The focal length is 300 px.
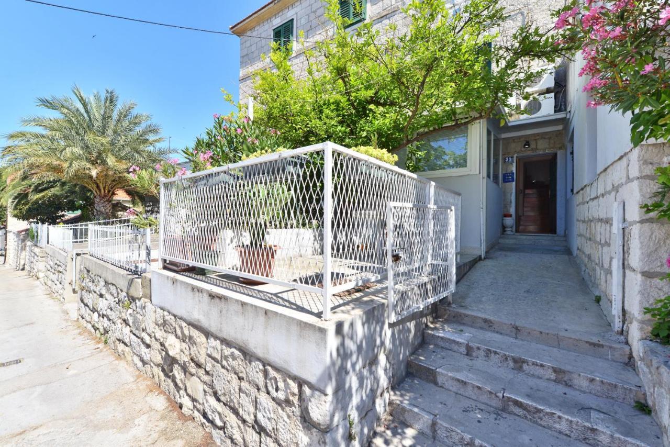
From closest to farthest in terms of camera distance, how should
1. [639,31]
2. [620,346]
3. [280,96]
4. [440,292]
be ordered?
[639,31], [620,346], [440,292], [280,96]

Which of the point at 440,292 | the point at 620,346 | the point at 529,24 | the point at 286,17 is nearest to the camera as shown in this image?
the point at 620,346

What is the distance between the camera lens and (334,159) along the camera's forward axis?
7.01 feet

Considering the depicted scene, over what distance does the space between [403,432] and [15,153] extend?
52.6 feet

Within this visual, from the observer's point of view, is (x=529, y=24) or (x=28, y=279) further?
(x=28, y=279)

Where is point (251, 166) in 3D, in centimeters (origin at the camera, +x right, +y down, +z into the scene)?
(-74, -50, 261)

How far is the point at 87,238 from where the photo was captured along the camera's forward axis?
29.6 ft

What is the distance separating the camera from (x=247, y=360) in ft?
8.16

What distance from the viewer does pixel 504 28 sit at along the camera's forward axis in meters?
7.02

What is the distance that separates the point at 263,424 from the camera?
92.7 inches

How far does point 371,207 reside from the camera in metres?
2.48

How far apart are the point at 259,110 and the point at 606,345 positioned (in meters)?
5.77

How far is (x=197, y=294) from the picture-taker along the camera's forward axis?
2.98m

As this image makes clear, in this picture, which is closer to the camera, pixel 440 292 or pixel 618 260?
pixel 618 260

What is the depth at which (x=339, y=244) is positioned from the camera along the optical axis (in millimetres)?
2232

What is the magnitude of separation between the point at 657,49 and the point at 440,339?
261 cm

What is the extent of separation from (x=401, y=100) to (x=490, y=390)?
4.17 meters

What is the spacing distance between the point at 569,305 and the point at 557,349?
0.92 meters

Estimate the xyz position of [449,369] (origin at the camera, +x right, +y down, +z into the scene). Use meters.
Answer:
(0.98, 1.25, 2.54)

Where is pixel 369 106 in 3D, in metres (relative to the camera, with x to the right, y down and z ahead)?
(0.59, -1.99, 5.04)

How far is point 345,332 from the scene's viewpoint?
200 centimetres

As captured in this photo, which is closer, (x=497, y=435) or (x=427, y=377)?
(x=497, y=435)

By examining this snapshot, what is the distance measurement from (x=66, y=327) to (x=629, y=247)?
30.0ft
